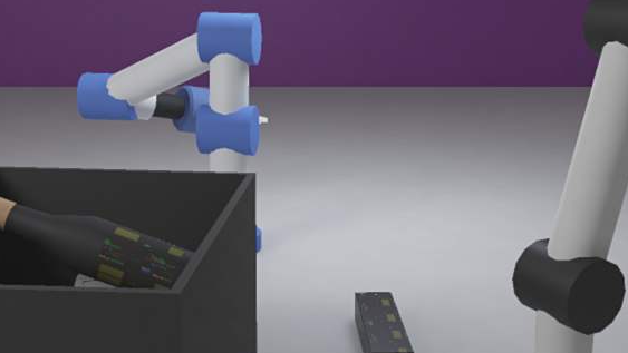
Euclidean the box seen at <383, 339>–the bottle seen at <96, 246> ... 0.337 meters
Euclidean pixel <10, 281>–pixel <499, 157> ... 1.444 meters
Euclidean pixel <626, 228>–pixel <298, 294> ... 0.684 meters
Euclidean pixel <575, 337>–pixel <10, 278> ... 0.646 meters
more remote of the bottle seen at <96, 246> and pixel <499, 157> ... Pixel <499, 157>
